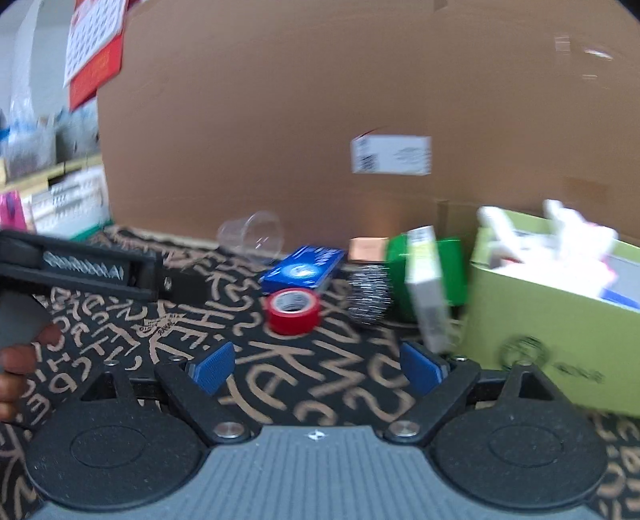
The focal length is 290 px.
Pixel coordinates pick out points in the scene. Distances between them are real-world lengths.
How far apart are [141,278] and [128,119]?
0.504 meters

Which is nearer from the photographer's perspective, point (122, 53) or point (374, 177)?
point (374, 177)

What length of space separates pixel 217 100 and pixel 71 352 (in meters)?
0.356

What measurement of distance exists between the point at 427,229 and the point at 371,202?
0.252 feet

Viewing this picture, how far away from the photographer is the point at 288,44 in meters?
0.276

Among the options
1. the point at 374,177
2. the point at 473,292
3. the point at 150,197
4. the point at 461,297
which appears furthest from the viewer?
the point at 150,197

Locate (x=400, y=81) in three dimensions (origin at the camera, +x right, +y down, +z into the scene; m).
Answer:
(0.087, -0.197, 0.255)

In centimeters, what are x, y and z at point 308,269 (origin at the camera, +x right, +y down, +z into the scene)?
(-0.8, -0.4, 31.8)

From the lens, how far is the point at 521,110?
21.6cm

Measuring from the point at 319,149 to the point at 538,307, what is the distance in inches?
10.94

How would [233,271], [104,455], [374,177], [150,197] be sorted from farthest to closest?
[150,197]
[233,271]
[374,177]
[104,455]

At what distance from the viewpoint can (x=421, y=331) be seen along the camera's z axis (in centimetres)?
24.7

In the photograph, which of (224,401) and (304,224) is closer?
(224,401)

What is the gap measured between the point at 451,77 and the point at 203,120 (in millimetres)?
328

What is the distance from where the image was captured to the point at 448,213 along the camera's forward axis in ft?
0.988

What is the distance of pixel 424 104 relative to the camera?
0.845 feet

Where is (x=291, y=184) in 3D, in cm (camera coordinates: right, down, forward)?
(-3.0, -11.0, 36.0)

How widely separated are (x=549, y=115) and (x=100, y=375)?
0.386 m

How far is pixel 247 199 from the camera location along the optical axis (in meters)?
0.396

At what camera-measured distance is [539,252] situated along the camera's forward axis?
8.61 inches

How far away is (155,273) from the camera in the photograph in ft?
0.403

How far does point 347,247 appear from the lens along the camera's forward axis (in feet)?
1.209

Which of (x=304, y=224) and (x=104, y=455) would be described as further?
(x=304, y=224)
